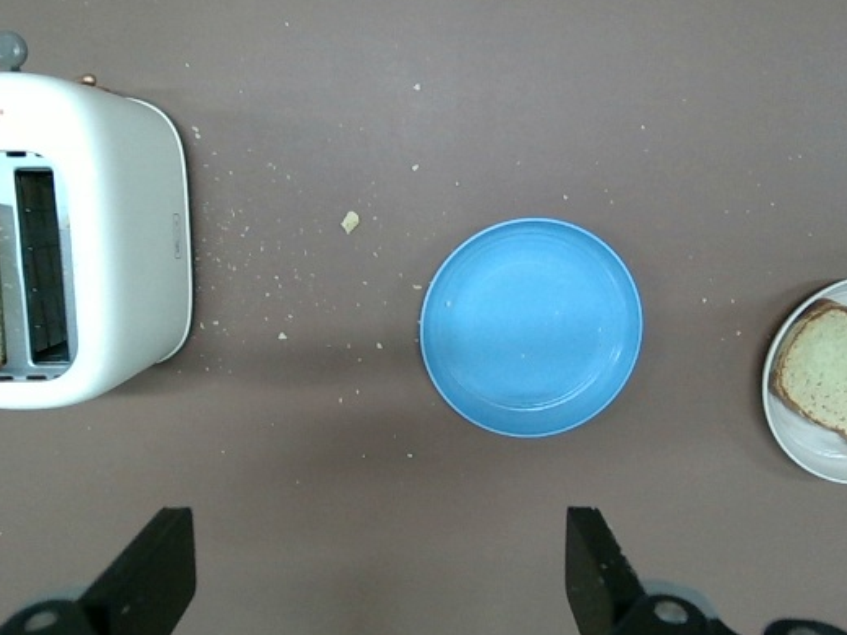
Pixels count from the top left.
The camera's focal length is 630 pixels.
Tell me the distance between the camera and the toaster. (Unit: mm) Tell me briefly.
About 400 millimeters from the camera.
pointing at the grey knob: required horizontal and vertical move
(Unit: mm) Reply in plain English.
Needs 258 millimeters left and 191 millimeters up to point at the grey knob.
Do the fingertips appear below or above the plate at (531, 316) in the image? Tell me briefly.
In the image, the fingertips are below the plate at (531, 316).
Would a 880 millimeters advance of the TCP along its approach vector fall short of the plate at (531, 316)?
no
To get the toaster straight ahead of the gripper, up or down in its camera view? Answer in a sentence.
Move up in the image.
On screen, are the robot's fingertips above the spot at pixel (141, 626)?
Yes.
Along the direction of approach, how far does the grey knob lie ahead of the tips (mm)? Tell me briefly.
Still 260 millimeters.
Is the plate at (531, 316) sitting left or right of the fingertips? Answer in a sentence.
The answer is right.
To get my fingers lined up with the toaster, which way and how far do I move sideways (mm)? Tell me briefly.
209 millimeters left to line up with the toaster.
